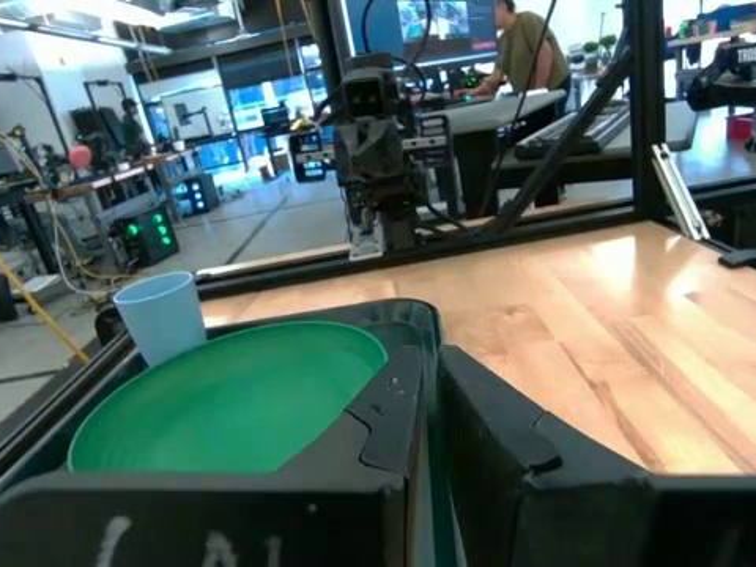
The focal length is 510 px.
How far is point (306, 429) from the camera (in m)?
0.41
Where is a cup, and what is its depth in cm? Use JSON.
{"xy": [155, 301], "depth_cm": 48.8}
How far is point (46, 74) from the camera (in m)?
4.77
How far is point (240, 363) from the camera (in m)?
0.51
